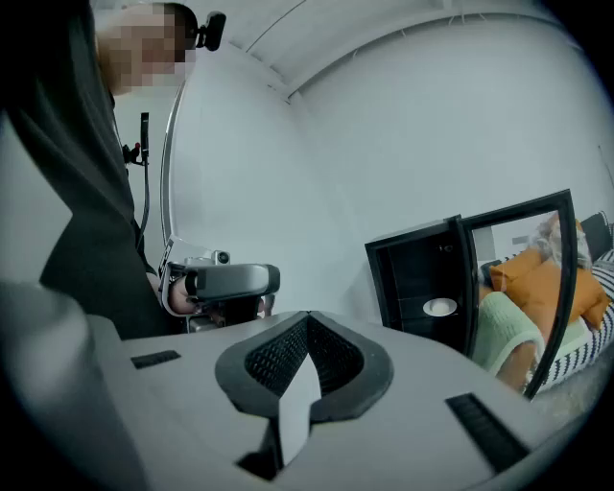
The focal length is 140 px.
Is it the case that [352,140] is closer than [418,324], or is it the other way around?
[418,324]

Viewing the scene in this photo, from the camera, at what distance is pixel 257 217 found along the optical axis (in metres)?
0.616

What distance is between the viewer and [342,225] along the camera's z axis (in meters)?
1.138

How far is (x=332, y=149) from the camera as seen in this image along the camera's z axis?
1119mm

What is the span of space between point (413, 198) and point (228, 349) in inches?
45.21

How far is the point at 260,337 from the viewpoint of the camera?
67 mm

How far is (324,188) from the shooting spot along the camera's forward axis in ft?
3.865

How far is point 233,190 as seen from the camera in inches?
21.64

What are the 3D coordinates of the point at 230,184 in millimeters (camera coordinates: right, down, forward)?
(-324, -243, 544)

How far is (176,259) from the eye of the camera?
13.3cm

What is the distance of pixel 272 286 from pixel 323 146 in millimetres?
1390

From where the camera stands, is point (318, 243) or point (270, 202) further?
point (318, 243)

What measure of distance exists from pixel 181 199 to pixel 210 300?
1.537 feet

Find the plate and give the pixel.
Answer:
(440, 306)

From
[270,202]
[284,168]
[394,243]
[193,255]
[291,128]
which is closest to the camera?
[193,255]

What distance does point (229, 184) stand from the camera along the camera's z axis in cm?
54.1

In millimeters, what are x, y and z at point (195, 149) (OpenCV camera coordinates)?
(-456, -378, 438)

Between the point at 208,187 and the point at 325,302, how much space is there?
2.730 feet
